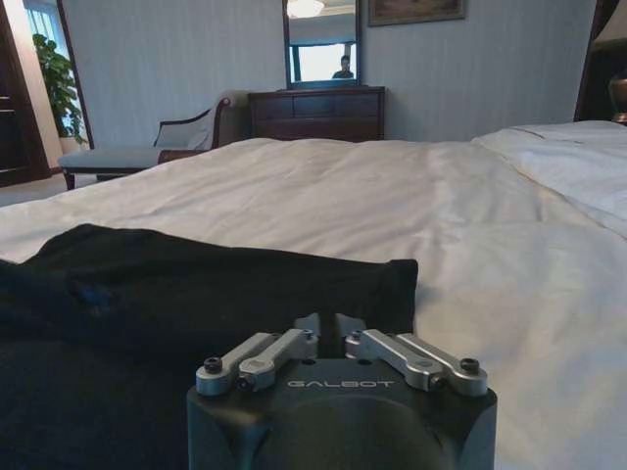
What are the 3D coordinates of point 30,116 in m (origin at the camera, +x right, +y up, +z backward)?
(-3.238, 1.433, -4.425)

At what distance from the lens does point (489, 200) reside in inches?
29.37

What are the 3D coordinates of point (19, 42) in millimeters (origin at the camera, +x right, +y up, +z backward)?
(-3259, 2212, -4283)

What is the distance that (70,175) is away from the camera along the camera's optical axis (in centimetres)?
373.6

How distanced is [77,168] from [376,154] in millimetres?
3389

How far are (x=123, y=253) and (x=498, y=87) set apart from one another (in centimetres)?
358.2

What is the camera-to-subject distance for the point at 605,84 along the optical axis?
9.587 ft

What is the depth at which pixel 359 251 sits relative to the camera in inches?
21.81

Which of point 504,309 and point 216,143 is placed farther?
point 216,143

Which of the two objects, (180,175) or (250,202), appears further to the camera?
(180,175)

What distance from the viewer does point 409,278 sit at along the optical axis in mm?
440

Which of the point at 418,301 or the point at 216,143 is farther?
the point at 216,143

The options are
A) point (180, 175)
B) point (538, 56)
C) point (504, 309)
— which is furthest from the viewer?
point (538, 56)

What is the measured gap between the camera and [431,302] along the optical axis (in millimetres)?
424

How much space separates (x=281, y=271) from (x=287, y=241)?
0.107 meters

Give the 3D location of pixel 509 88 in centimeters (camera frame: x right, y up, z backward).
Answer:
(171.7, 128.6, -325.2)

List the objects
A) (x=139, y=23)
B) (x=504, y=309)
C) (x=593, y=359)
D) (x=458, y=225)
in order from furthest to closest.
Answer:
(x=139, y=23) > (x=458, y=225) > (x=504, y=309) > (x=593, y=359)

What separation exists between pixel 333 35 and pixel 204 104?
1.454 meters

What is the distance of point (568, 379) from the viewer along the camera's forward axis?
287mm

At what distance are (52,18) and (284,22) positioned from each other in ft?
9.673

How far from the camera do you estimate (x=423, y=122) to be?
3506mm

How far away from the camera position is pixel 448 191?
807 mm

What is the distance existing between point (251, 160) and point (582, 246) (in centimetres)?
106.4
